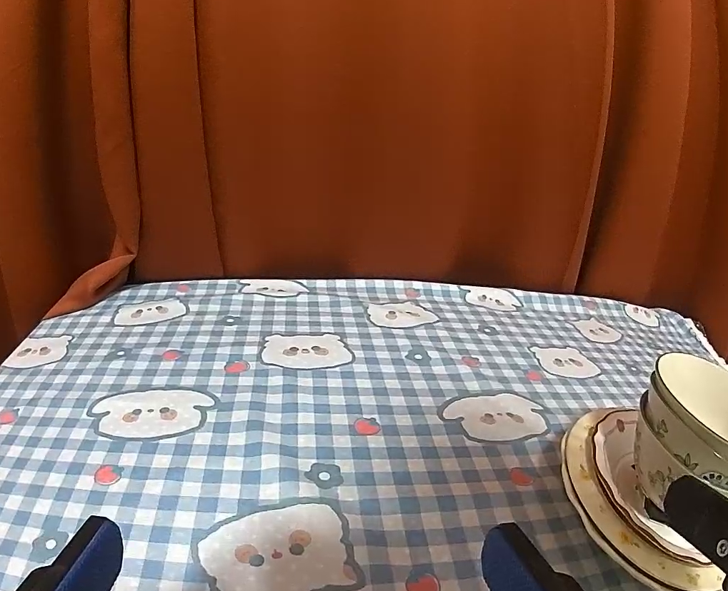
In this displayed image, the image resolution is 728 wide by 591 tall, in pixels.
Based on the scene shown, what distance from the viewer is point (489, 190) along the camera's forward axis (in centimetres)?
65.8

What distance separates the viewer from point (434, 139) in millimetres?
613

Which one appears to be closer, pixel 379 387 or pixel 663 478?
pixel 663 478

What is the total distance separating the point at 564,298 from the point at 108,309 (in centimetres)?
73.2

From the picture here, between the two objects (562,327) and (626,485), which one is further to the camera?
(562,327)

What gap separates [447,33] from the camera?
544 mm

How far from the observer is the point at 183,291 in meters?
0.607

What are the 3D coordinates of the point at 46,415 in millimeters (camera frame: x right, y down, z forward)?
(-302, 101, 329)

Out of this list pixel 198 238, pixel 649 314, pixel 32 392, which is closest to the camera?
pixel 32 392

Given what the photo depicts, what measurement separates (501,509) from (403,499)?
8.0cm

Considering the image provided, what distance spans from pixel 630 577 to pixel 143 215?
2.277 ft

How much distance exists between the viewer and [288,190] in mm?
617

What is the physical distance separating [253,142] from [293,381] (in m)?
0.346

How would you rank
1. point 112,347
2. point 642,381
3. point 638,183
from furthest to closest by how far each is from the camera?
point 638,183
point 642,381
point 112,347

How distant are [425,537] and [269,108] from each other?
0.540 m

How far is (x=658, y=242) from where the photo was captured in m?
0.740

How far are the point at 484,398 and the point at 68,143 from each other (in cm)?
68.4

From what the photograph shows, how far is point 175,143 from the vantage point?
1.756 ft

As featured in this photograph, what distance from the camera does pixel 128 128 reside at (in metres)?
0.500

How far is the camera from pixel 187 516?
0.257 meters

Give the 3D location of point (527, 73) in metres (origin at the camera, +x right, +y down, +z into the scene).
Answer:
(0.253, -0.346, 0.576)

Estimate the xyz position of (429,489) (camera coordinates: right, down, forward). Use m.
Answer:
(0.054, 0.145, 0.312)

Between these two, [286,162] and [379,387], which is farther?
[286,162]
